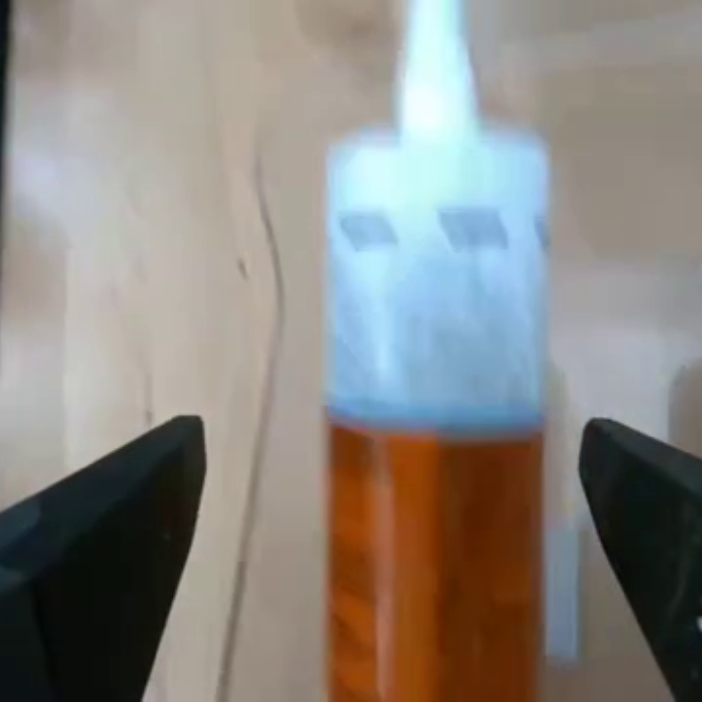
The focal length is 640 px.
jaws-to-orange tube at x=435, y=468 translation: 0.5 centimeters to the right / 0.2 centimeters down / 0.0 centimeters forward.
